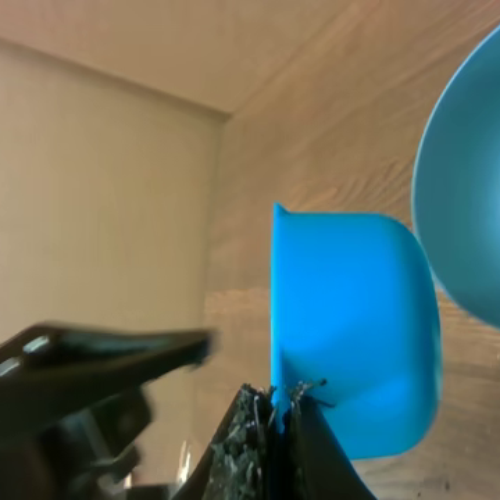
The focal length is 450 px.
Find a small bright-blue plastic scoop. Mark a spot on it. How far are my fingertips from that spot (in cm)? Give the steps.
Where the fingertips would meet: pixel (285, 413), depth ≈ 9.5 cm
Small bright-blue plastic scoop: pixel (356, 338), depth ≈ 11.2 cm
Forward = object depth − fingertip depth = 11.2 − 9.5 = 1.7 cm
Right of the fingertips ≈ 1.7 cm
Down from the fingertips ≈ -1.2 cm
Total distance = √(forward² + right² + down²) = √(1.7² + 1.7² + (-1.2)²) = 2.7 cm
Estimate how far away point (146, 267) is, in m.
0.855
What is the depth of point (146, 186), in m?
0.866
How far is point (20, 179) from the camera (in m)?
0.745
